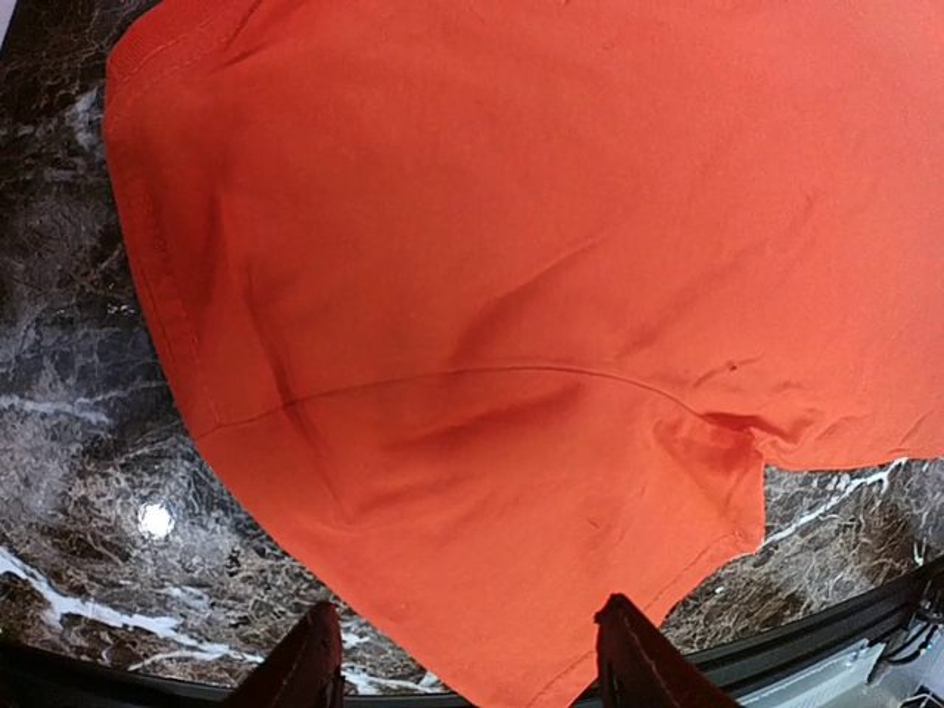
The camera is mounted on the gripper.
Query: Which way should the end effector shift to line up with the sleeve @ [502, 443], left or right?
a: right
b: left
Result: a
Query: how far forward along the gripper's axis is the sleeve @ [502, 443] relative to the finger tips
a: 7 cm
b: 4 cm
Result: a
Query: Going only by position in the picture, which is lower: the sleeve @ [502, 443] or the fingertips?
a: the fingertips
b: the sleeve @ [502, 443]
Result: a
